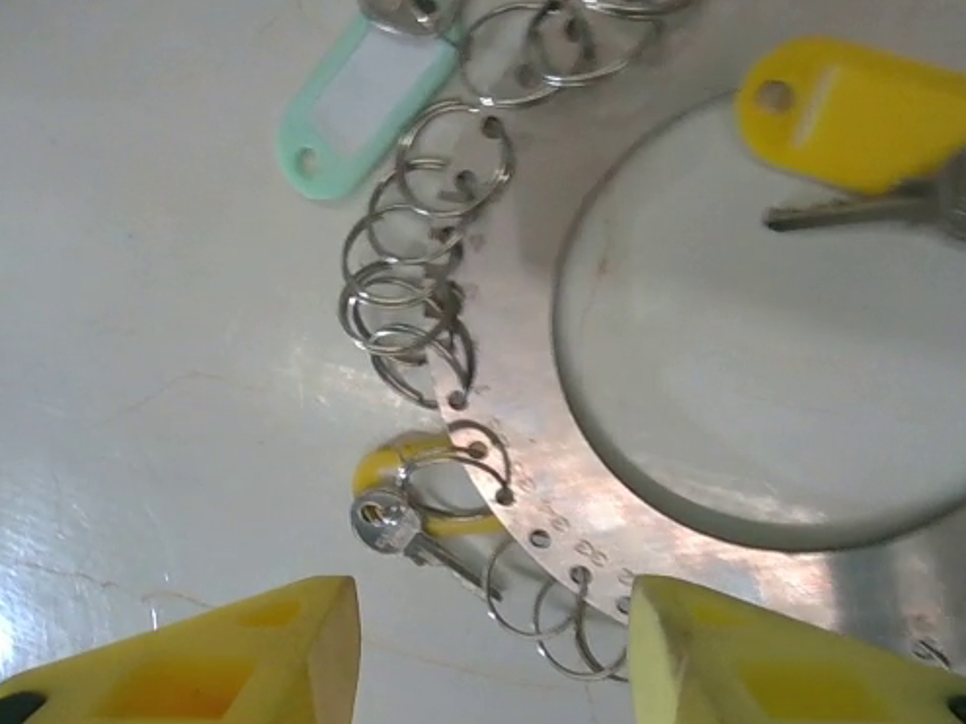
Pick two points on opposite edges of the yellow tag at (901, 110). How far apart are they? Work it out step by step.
Real span ≈ 2.0 cm
Edges: (879, 193), (914, 62)
Apparent span = √((914 - 879)² + (193 - 62)²) = 136 px
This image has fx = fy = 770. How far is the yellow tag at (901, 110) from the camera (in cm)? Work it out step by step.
Depth = focal length × real span / apparent span = 770 × 2.0 / 136 = 11.3 cm
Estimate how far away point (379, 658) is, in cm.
19.1
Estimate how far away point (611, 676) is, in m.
0.170
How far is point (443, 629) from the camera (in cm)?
18.2
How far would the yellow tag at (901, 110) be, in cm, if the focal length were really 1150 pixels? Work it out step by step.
Depth = focal length × real span / apparent span = 1150 × 2.0 / 136 = 16.9 cm
